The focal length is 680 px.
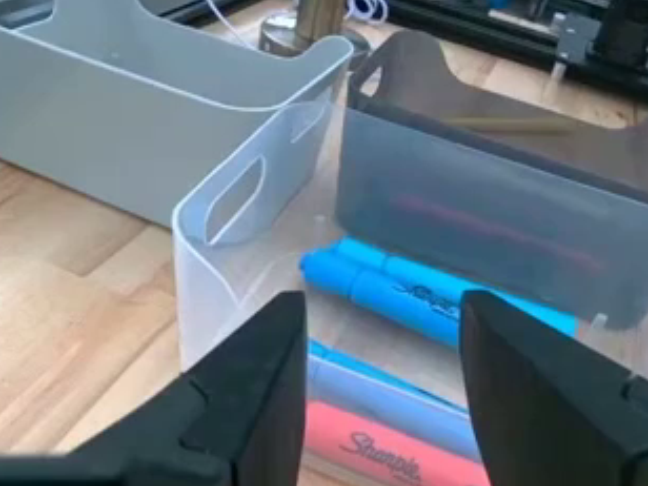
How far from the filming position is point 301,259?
1.082ft

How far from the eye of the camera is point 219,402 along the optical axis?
0.229ft

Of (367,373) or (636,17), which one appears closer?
(367,373)

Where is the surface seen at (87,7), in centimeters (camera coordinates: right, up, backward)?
(-15.4, 15.4, -43.5)

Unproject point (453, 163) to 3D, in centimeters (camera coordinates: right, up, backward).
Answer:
(6.2, 3.8, -32.4)

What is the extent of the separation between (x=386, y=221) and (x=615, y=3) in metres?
0.457

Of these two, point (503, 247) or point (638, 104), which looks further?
point (638, 104)

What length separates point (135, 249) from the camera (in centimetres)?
33.2

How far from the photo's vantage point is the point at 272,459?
75 mm

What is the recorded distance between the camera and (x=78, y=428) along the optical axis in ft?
0.799

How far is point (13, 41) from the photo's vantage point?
0.315 meters

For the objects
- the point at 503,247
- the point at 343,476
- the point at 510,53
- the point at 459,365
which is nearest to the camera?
the point at 343,476

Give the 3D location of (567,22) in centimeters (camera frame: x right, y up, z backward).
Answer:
(27.9, 25.4, -76.5)

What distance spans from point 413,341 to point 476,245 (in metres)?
0.062

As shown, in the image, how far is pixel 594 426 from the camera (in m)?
0.066

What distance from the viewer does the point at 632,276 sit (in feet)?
1.065

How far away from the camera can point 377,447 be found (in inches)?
9.52

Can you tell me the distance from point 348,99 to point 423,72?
4.92 inches

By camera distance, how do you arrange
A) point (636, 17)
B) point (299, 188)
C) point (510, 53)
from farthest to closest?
point (510, 53) → point (636, 17) → point (299, 188)

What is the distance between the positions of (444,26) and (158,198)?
0.499m

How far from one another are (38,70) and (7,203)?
71 mm

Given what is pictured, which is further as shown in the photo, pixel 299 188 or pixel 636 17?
pixel 636 17

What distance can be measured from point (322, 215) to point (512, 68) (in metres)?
0.409
